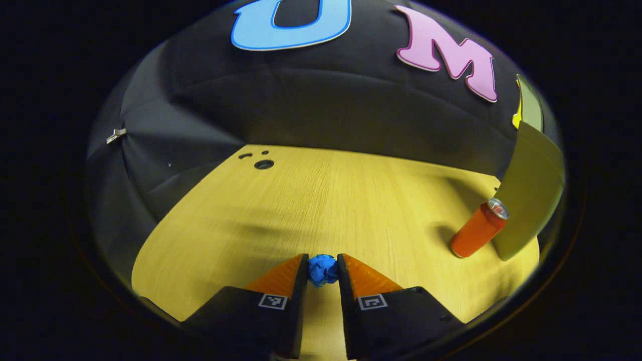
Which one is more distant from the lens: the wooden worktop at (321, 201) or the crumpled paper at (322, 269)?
The wooden worktop.
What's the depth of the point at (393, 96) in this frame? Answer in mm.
298 mm.
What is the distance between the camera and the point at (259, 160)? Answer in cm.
41 cm.
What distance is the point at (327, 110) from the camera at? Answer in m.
0.36 m.
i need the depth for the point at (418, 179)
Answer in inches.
14 in.
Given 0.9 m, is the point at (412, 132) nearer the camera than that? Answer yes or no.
Yes.
